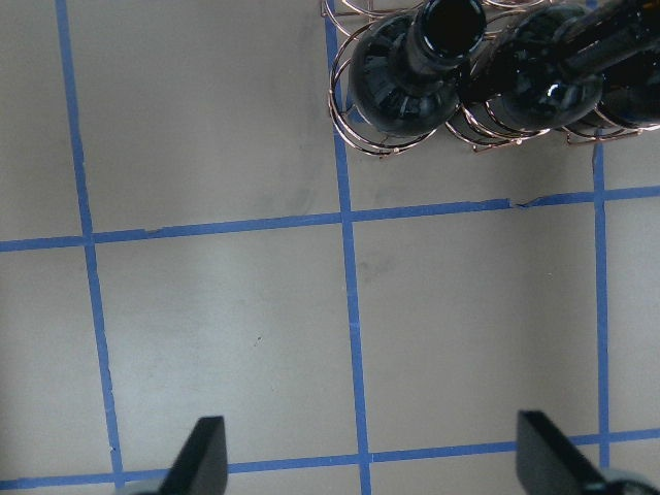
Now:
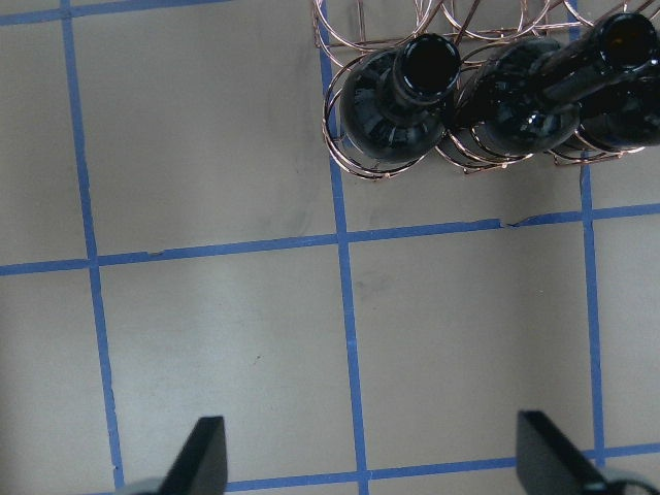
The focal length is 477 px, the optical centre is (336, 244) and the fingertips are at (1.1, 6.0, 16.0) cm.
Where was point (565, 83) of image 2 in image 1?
[590, 51]
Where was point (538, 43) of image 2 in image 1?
[561, 9]
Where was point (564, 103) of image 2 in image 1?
[587, 74]
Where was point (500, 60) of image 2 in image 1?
[519, 27]
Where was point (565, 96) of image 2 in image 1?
[590, 65]
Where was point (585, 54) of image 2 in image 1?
[616, 18]
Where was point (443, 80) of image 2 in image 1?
[467, 41]
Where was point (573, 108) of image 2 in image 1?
[597, 80]
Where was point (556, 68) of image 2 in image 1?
[581, 35]
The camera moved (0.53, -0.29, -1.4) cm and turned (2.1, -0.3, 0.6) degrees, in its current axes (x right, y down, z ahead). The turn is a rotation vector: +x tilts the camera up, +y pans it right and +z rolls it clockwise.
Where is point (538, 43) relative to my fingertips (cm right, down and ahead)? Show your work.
Same point in image 1: (561, 9)
Lens distortion: small
With the camera's turn undone = (561, 9) rotated by (-2.1, 0.3, -0.6) degrees = (558, 28)
Disparity in x = 558 - 538 = 20 px
Pixels from centre = 558 - 336 = 222 px
Depth = (focal length * move right - pixels from centre * move ahead) / disparity = (477 * 0.53 - 222 * (-1.4)) / 20 = (252.81 - (-310.8)) / 20 = 563.61 / 20 = 28.2 cm
Right of the camera = (x - centre x) * depth / focal length = (538 - 336) * 28.2 / 477 = 11.9 cm
Down from the camera = (y - centre y) * depth / focal length = (43 - 244) * 28.2 / 477 = -11.9 cm
Offset = (right, down, depth) - fingertips = (11.9, -11.9, 28.2) - (1.1, 6.0, 16.0) = (10.8, -17.9, 12.2) cm
Would closing now pinch that exact spot? no
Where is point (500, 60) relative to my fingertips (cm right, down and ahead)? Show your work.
Same point in image 1: (519, 27)
Lens distortion: small
With the camera's turn undone = (519, 27) rotated by (-2.1, 0.3, -0.6) degrees = (517, 45)
Disparity in x = 517 - 500 = 17 px
Pixels from centre = 517 - 336 = 181 px
Depth = (focal length * move right - pixels from centre * move ahead) / disparity = (477 * 0.53 - 181 * (-1.4)) / 17 = (252.81 - (-253.4)) / 17 = 506.21 / 17 = 29.8 cm
Right of the camera = (x - centre x) * depth / focal length = (500 - 336) * 29.8 / 477 = 10.2 cm
Down from the camera = (y - centre y) * depth / focal length = (60 - 244) * 29.8 / 477 = -11.5 cm
Offset = (right, down, depth) - fingertips = (10.2, -11.5, 29.8) - (1.1, 6.0, 16.0) = (9.1, -17.5, 13.8) cm
Would closing now pinch that exact spot? no
